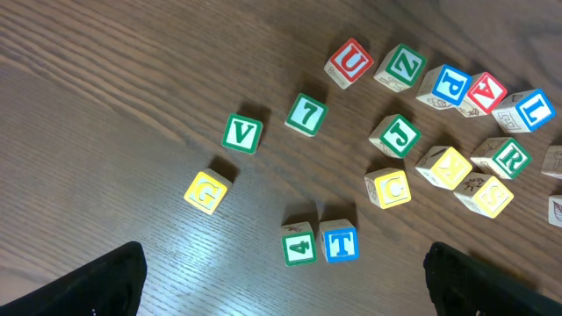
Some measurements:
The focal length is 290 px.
How wide does the hand have to open to take the B-sided cube at [348, 64]? around 0.037 meters
How far is the yellow cube at [209, 187] from me, looking through this camera? around 0.256 meters
How far does the B-sided cube at [348, 64] lie from the point of view of this shot? around 0.255 meters
